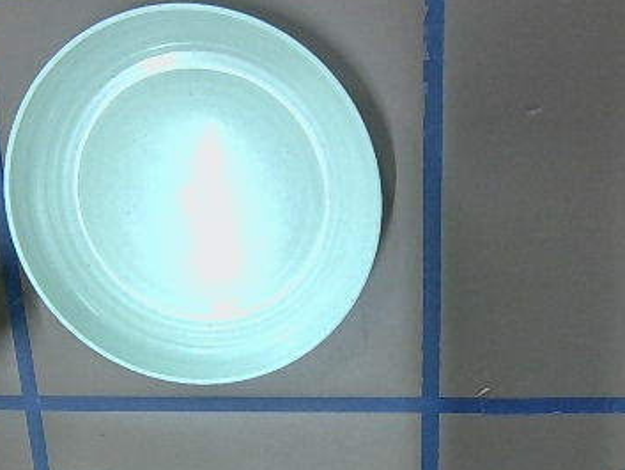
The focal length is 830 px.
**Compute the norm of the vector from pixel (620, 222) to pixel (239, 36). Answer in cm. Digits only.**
21.7

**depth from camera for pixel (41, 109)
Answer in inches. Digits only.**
16.8

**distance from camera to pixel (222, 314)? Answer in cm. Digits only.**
45.6

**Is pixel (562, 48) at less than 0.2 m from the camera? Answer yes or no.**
No

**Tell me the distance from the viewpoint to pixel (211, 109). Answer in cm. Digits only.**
43.1

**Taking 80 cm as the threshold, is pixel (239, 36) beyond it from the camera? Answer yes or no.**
No

